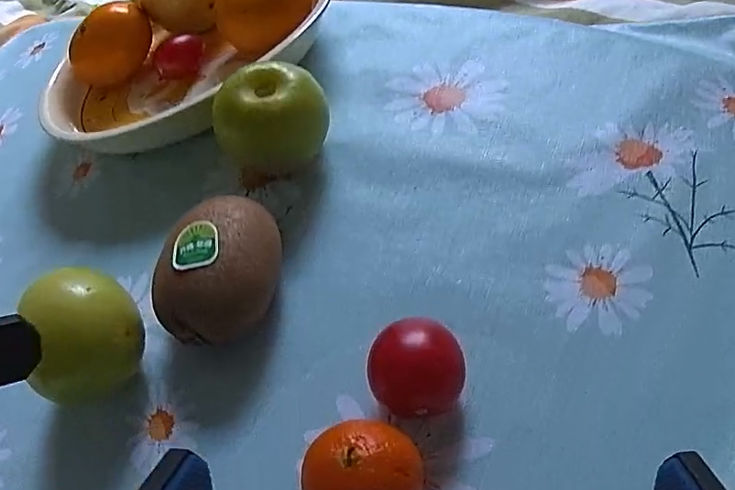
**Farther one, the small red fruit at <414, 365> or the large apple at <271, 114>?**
The large apple.

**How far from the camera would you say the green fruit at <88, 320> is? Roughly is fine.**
172 millimetres.

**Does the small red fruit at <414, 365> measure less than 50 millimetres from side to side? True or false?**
True.

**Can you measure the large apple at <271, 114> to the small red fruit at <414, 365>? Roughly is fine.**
122 millimetres.

